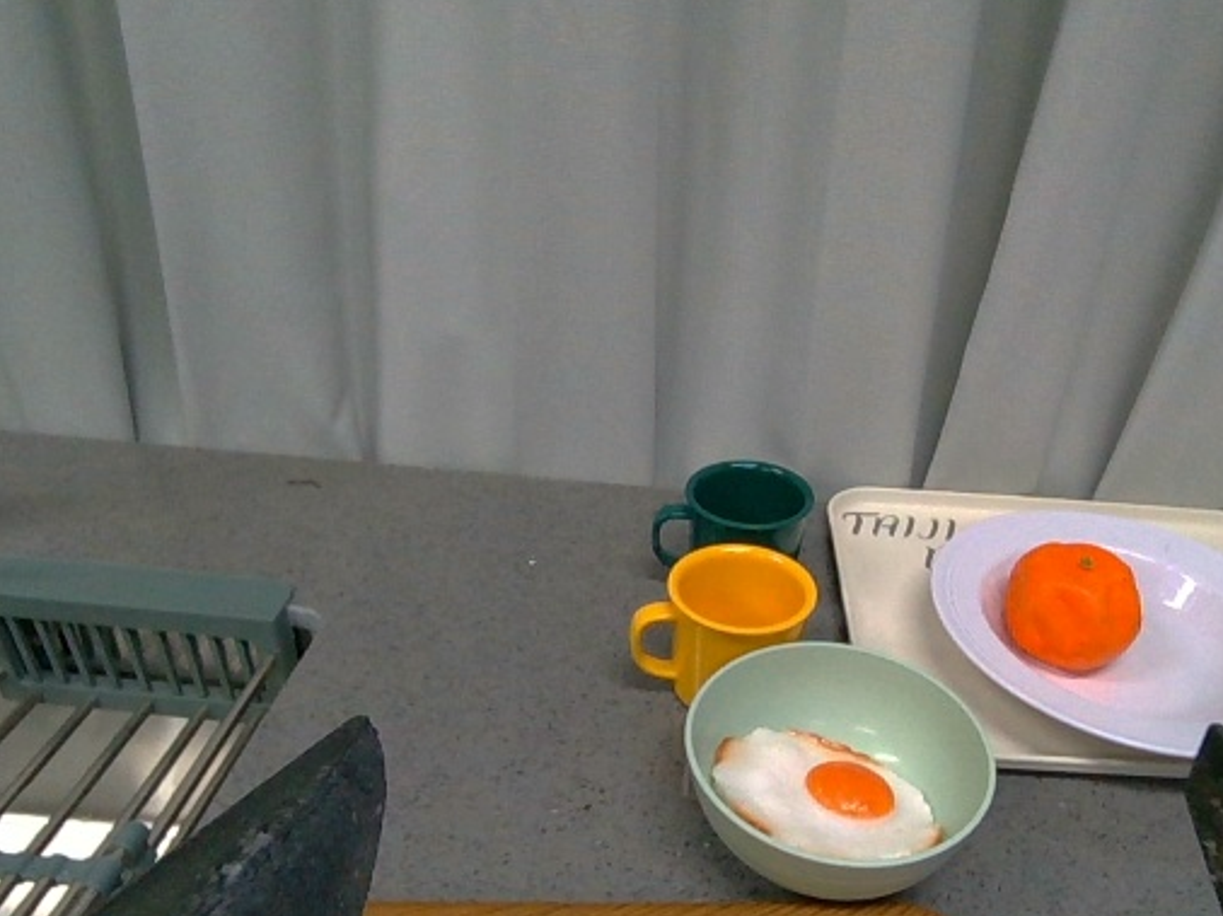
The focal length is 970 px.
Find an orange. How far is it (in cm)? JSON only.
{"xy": [1069, 605], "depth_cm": 52.9}
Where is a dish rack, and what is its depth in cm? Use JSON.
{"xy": [97, 694], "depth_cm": 59.2}
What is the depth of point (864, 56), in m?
0.54
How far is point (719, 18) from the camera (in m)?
0.55
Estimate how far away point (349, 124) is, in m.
0.61
